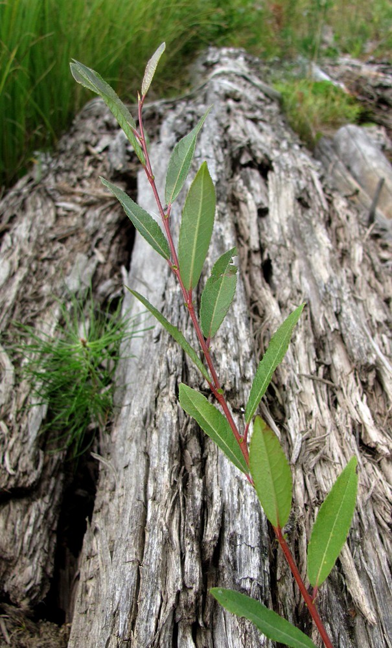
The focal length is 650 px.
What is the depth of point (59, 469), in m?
0.39
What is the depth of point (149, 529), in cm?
32.0
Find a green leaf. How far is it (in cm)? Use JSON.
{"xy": [332, 525], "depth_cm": 26.3}
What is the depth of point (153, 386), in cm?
38.1
